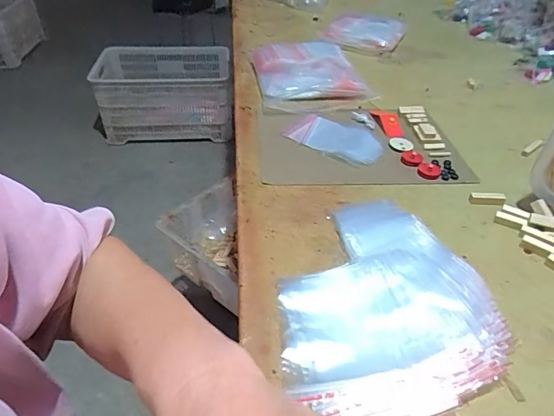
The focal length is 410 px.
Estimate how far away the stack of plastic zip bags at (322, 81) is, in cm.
73.7
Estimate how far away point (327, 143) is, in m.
0.585
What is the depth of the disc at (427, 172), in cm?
53.6
